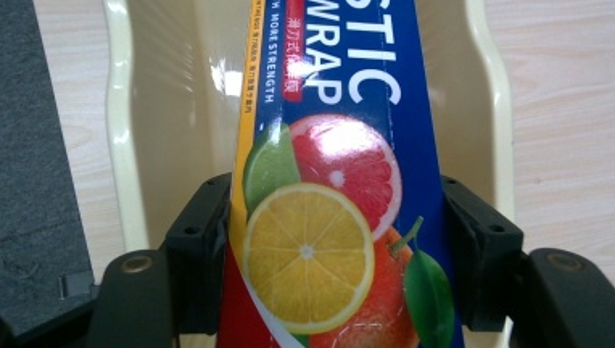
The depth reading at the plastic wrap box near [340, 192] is 8.6 cm.
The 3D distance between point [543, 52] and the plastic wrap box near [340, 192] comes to 32.6 cm.
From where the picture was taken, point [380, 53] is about 10.5 cm away.
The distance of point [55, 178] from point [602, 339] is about 112.1 cm.
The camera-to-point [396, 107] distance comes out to 9.6 cm.
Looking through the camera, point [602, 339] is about 5.1 cm away.
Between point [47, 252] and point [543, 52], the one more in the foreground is point [543, 52].
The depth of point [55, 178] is 90.9 cm.
